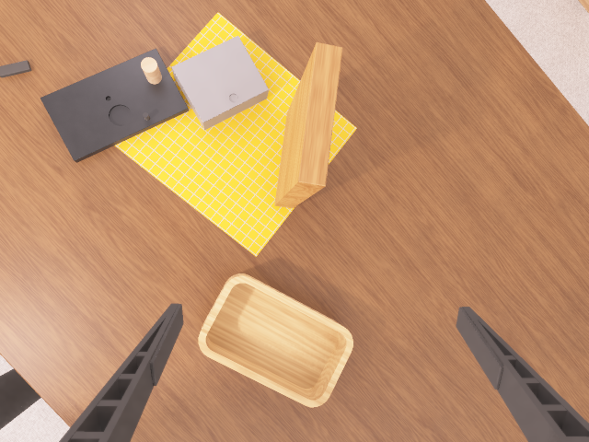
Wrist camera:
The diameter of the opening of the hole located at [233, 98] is 0.5 in.
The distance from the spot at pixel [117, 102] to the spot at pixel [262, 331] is 14.6 in.
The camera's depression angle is 80°.
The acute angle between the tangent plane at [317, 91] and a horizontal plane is 0°.
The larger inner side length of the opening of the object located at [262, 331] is 6.7 in.
